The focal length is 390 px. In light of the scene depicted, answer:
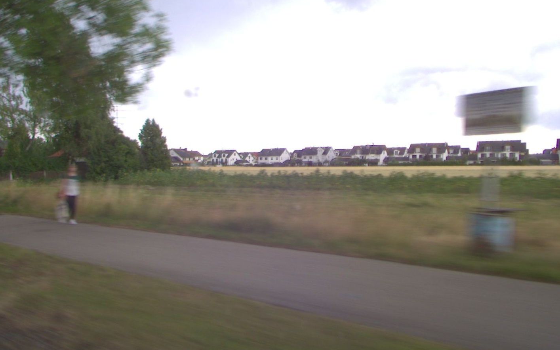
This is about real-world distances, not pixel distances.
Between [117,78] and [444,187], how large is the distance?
65.9 feet

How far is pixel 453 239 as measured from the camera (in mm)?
8243

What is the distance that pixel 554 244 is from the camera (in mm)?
7269

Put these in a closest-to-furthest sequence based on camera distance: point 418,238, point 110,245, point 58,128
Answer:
point 418,238 < point 110,245 < point 58,128

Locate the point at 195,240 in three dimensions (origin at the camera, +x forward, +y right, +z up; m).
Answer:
(8.66, -1.87, -1.41)

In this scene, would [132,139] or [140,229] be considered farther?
[132,139]

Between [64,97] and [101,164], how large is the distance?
34.2 meters

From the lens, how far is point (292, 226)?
28.0ft

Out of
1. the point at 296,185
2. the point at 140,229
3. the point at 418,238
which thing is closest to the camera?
the point at 418,238

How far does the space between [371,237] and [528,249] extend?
8.61 feet

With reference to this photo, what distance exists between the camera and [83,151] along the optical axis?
42269 mm

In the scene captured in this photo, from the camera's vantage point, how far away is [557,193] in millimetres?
19347

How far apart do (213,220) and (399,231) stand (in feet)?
15.3

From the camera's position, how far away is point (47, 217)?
13271mm

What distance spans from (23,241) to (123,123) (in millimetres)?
41535

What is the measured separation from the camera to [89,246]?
317 inches

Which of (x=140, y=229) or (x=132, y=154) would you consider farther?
(x=132, y=154)

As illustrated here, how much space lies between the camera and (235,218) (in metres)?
9.62

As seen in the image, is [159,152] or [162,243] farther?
[159,152]

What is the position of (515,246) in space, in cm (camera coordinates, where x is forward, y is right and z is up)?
(664, 405, -119)

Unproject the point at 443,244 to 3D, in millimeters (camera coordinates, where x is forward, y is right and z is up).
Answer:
(7415, 3136, -1281)

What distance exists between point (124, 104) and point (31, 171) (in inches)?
1433

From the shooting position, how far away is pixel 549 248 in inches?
260
